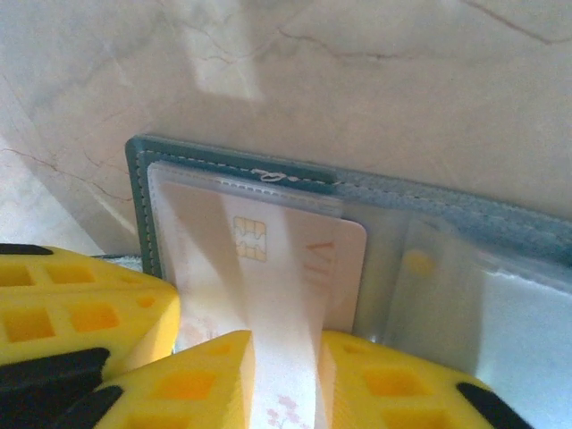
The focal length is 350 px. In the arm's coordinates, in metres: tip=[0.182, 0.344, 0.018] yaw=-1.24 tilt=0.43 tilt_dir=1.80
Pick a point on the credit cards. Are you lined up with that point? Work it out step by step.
Credit cards: pixel (295, 259)
Going straight down, the gripper lands at: (288, 347)
Offset right in the picture ≈ 0.002 m
Offset up in the picture ≈ 0.027 m
Picture right, in the arm's axes = (cos(yaw), sin(yaw)) = (cos(-1.24), sin(-1.24)) = (0.325, -0.946)
Picture up, in the arm's axes = (-sin(yaw), cos(yaw)) = (0.946, 0.325)
Move = offset right × picture right + offset up × picture up = 0.002 × (0.325, -0.946) + 0.027 × (0.946, 0.325) = (0.026, 0.007) m
Goal = tip + move = (0.182, 0.344) + (0.026, 0.007) = (0.208, 0.351) m
Distance to move = √(0.026² + 0.007²) = 0.027 m
Lined up (within 0.02 m)? 0.027 ≥ 0.02, so no
